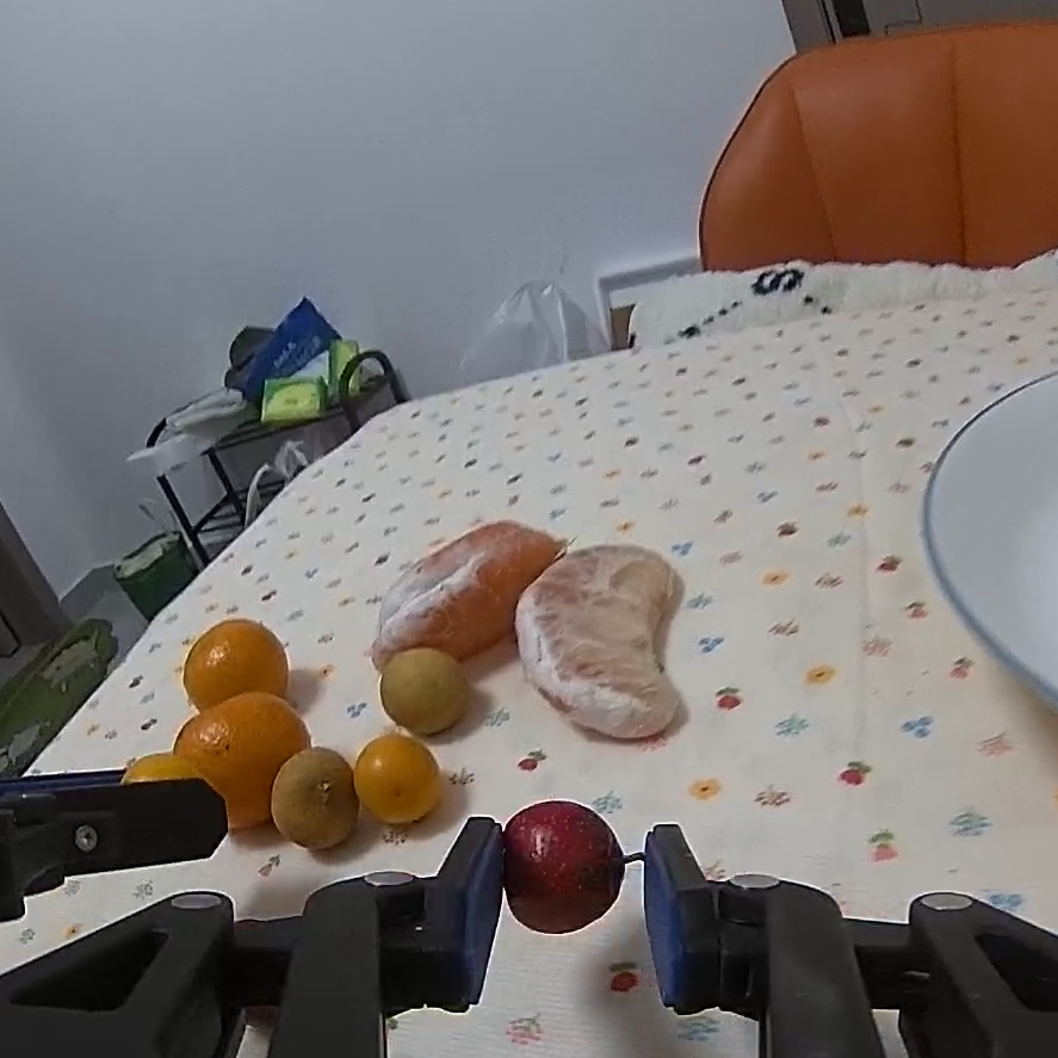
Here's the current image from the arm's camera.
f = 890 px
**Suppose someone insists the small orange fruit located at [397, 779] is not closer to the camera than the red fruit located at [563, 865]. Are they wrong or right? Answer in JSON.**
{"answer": "right"}

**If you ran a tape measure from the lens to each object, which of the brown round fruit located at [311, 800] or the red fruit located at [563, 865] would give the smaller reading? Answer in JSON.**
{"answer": "the red fruit"}

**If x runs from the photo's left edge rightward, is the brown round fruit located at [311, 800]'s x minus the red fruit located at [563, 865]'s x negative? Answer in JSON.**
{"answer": "yes"}

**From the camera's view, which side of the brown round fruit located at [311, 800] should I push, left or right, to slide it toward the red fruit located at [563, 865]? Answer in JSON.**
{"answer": "left"}

